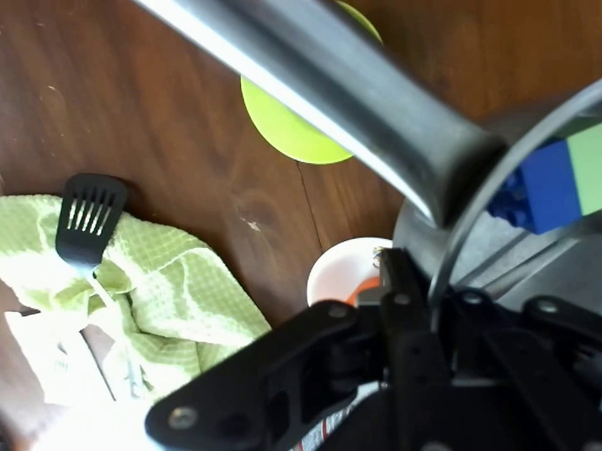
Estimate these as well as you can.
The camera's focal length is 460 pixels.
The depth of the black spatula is 19.7 in.
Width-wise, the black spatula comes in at 2.6 in.
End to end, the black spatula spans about 4.2 in.
